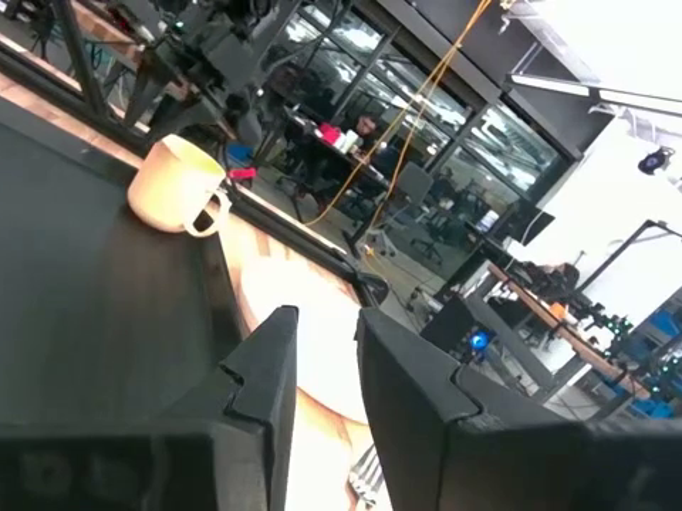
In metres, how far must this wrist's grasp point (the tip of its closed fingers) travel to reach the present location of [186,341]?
0.32

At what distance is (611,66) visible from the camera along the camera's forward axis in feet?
13.07

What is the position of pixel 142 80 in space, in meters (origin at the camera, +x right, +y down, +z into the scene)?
(-0.189, -0.168, 0.425)

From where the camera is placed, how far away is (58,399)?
10.42 inches

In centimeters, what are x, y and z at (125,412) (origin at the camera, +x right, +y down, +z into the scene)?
(-14.1, 10.3, 29.1)

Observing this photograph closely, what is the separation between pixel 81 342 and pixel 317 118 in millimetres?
4418

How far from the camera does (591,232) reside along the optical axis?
4.06 meters

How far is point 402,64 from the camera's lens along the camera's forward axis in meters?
4.46

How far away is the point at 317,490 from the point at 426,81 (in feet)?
15.30

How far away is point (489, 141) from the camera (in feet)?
15.84

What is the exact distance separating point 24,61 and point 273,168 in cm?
386.3

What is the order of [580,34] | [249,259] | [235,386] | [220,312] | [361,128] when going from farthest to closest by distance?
[361,128]
[580,34]
[249,259]
[220,312]
[235,386]

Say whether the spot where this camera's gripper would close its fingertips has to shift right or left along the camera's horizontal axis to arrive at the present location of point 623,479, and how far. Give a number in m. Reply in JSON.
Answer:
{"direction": "right", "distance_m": 0.024}

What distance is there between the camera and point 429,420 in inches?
2.59

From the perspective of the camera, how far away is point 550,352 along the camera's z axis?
11.250 ft

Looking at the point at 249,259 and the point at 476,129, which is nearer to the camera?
the point at 249,259

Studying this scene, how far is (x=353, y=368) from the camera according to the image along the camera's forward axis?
562mm

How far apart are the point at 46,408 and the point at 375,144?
456.5 centimetres

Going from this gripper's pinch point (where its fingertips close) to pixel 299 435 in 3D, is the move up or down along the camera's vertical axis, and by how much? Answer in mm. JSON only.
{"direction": "down", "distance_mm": 134}

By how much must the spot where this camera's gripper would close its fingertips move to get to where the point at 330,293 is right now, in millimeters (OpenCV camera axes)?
(-17, 39, 603)

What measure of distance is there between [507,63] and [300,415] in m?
4.93

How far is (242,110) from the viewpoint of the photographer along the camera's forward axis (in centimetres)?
46.5

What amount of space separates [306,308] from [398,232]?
14.342 feet

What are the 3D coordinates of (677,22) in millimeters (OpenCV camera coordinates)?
(2156, -1510, 3230)

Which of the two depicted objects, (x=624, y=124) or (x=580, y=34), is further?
(x=624, y=124)

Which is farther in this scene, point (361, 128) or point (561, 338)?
point (361, 128)

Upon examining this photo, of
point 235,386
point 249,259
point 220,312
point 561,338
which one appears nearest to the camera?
point 235,386
